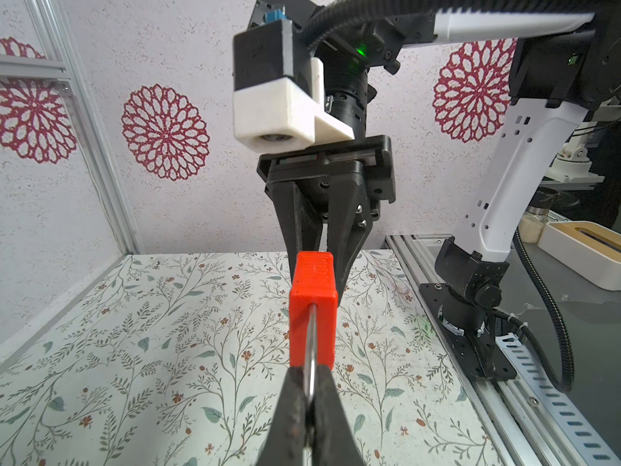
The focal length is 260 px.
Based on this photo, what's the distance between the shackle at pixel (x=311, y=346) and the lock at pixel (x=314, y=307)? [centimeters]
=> roughly 1.7 centimeters
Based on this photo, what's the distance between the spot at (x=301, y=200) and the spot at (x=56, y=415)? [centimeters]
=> roughly 44.9 centimeters
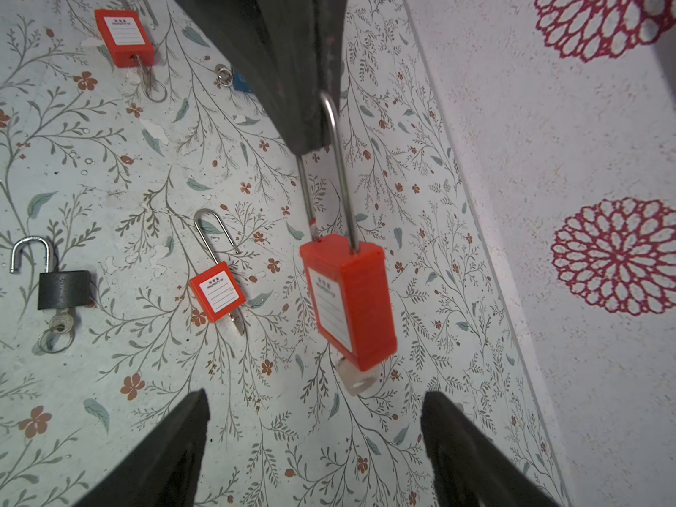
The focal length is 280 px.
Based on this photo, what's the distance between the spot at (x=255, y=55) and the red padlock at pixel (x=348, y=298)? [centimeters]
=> roughly 9.1 centimeters
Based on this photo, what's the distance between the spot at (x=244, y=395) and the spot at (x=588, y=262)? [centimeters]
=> roughly 56.5 centimeters
